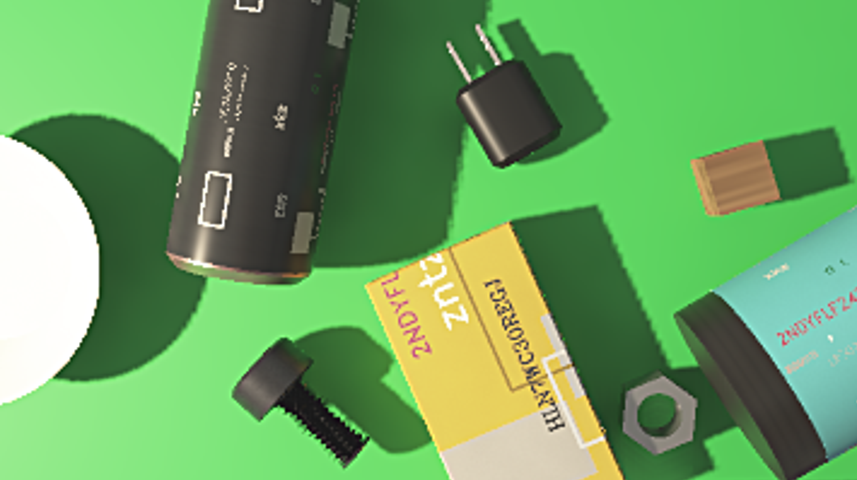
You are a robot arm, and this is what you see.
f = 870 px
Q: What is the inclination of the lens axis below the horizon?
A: 84°.
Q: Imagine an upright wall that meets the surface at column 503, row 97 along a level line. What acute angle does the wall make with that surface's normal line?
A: 0°.
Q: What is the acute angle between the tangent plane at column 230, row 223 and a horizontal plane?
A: 5°.
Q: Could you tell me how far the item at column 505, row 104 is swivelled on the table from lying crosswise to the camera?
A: 60°.
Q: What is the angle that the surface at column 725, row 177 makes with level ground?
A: 1°.
